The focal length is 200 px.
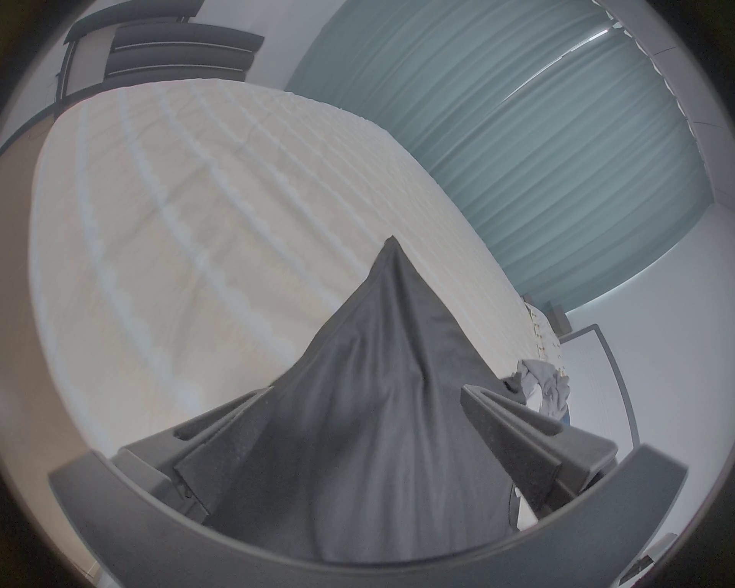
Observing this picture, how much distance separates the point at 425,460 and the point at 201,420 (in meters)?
0.226

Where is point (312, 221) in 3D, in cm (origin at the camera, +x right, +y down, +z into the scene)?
(-6.9, -9.4, 24.5)

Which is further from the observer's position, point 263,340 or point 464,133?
point 464,133

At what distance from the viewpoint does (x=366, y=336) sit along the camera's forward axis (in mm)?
210

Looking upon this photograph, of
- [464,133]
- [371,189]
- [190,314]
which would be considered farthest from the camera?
[464,133]

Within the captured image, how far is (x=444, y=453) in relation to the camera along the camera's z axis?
19.4 cm

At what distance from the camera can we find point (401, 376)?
206 mm

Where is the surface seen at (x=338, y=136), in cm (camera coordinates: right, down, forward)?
(-7.8, -43.2, 45.9)

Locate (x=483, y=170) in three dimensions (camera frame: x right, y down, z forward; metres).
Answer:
(0.820, -0.863, 1.133)

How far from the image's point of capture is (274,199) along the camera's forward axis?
0.219 metres

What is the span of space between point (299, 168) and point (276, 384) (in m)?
0.309

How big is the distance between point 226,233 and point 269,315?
0.305 ft

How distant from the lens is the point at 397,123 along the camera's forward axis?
120.4cm

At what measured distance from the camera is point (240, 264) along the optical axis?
0.162 m

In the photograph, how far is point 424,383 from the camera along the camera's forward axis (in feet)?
0.731

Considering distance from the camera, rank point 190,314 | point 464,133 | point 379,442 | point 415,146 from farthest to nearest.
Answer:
1. point 415,146
2. point 464,133
3. point 379,442
4. point 190,314

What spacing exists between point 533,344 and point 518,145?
4.158ft

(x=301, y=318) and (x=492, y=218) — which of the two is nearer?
(x=301, y=318)

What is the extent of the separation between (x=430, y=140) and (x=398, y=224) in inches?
51.29

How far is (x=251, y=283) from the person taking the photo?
16.1cm

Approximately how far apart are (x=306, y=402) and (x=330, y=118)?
755 millimetres

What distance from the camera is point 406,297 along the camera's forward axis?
26.8 centimetres

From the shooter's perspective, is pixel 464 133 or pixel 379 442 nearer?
pixel 379 442
